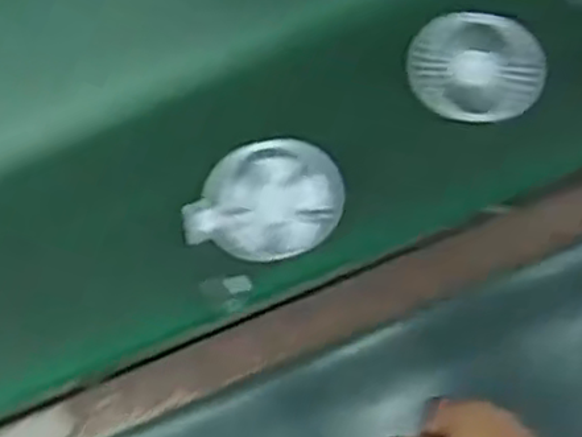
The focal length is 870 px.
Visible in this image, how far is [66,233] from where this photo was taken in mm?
763

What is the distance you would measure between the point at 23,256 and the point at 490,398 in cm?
41.5

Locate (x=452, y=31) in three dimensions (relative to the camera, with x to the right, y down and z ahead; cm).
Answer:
(13.4, -15.7, 73.1)

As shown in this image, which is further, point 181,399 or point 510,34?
point 510,34

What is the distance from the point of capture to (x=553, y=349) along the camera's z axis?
0.653 m

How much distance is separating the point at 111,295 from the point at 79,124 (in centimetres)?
15.4

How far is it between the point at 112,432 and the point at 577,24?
0.502 m

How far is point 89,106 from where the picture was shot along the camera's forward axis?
0.715m

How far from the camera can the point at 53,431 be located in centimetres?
64.2

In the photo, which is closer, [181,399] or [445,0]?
[181,399]

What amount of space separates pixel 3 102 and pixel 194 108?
0.155 metres

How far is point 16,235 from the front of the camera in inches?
30.04

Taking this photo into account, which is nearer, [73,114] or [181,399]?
[181,399]

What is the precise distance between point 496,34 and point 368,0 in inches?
4.35

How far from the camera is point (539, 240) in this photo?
673mm

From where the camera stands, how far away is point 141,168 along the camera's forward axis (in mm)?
748

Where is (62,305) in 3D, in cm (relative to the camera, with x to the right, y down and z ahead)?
(-20.4, 7.8, 77.4)

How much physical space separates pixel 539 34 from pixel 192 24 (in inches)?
11.60

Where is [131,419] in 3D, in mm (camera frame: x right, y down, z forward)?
(-118, 149, 642)

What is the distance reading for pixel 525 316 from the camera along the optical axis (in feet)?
2.183

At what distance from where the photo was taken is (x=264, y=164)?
26.85 inches
